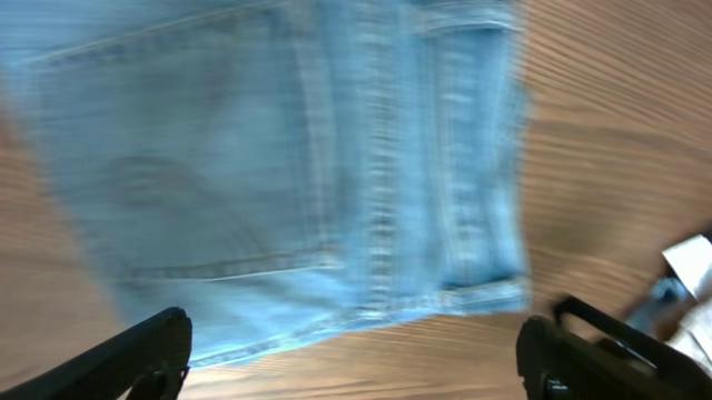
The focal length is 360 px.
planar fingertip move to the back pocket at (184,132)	10 cm left; 1 cm up
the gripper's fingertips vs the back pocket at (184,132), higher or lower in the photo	lower
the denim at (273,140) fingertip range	16 cm
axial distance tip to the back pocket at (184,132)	14 cm
